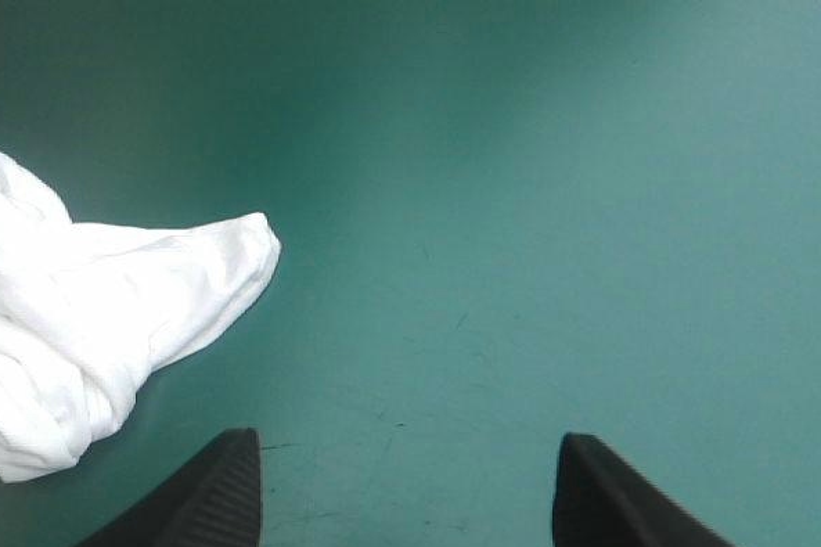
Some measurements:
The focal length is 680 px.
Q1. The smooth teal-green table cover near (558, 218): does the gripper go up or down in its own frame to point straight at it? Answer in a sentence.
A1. Shift down.

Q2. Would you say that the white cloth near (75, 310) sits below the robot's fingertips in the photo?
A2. No.

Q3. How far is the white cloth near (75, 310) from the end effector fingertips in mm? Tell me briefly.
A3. About 367 millimetres.

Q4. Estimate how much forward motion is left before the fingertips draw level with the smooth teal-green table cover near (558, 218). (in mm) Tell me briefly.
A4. Still 374 millimetres.

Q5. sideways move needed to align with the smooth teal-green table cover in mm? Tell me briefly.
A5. About 109 millimetres right, I think.

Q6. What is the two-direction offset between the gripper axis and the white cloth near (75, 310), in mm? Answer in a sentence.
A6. Shift 204 millimetres left and 84 millimetres down.

